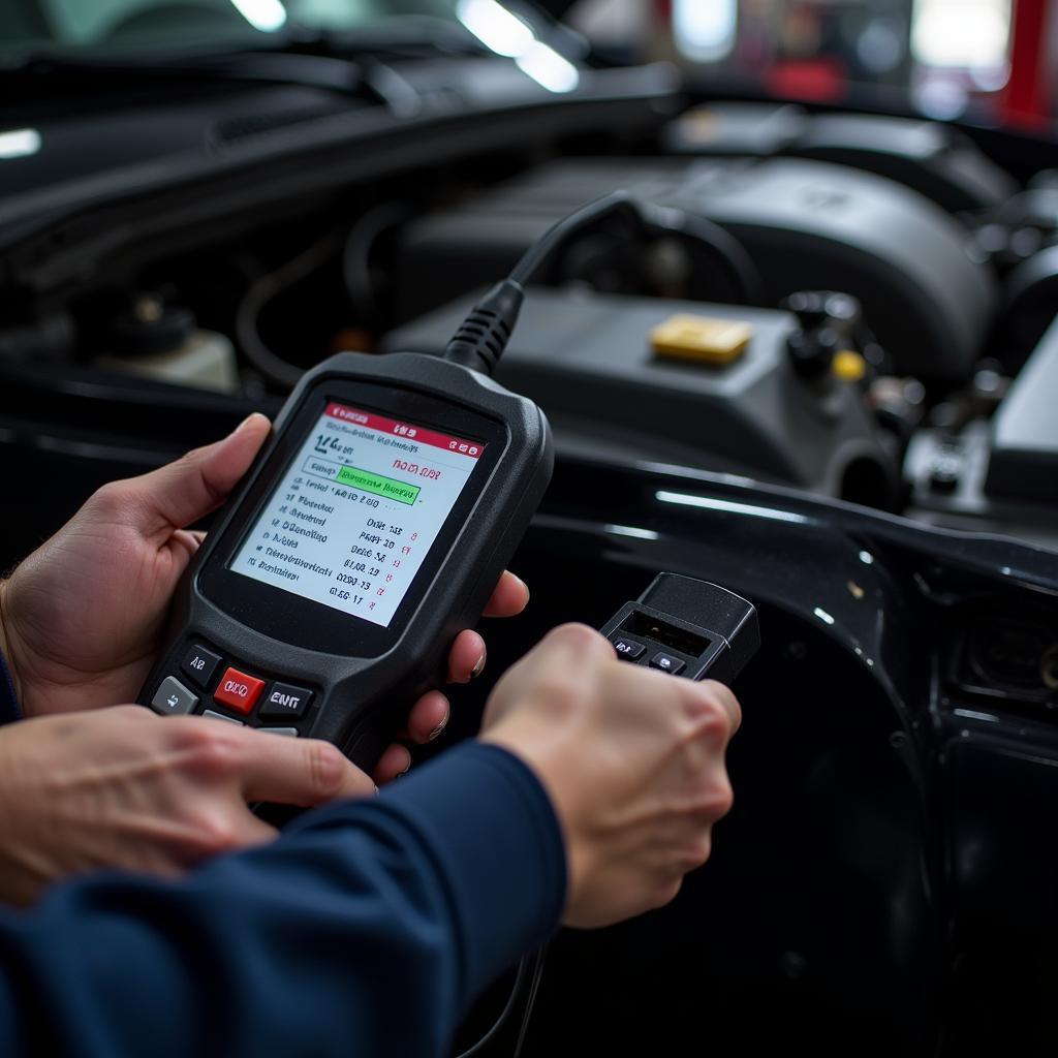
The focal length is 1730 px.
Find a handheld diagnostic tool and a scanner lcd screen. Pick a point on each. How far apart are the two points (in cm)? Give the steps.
Handheld diagnostic tool: pixel (364, 537), depth ≈ 54.8 cm
Scanner lcd screen: pixel (356, 511), depth ≈ 55.5 cm
Gap in the image plane ≈ 0.9 cm
Depth gap = 55.5 - 54.8 = 0.7 cm
Total distance = √(gap in the image plane² + depth gap²) = √(0.9² + 0.7²) = 1.1 cm
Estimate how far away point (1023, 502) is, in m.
0.678
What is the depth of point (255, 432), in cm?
57.5
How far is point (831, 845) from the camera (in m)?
0.583
